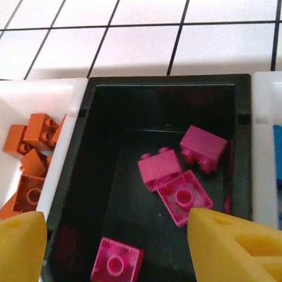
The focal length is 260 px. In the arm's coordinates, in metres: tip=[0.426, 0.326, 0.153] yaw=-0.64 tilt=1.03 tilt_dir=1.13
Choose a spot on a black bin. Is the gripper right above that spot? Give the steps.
Black bin: pixel (98, 166)
Where the gripper would land: (169, 253)
Error right in the picture ≈ -0.045 m
Error up in the picture ≈ 0.066 m
Picture right, in the arm's axes = (cos(yaw), sin(yaw)) = (cos(-0.64), sin(-0.64)) = (0.802, -0.597)
Picture up, in the arm's axes = (-sin(yaw), cos(yaw)) = (0.597, 0.802)
Move = error right · picture right + error up · picture up = -0.045 · (0.802, -0.597) + 0.066 · (0.597, 0.802) = (0.003, 0.080) m
Goal = tip + move = (0.426, 0.326) + (0.003, 0.080) = (0.429, 0.406) m
Length of the move = √(0.003² + 0.080²) = 0.080 m
Lined up (within 0.02 m)? 0.080 ≥ 0.02, so no
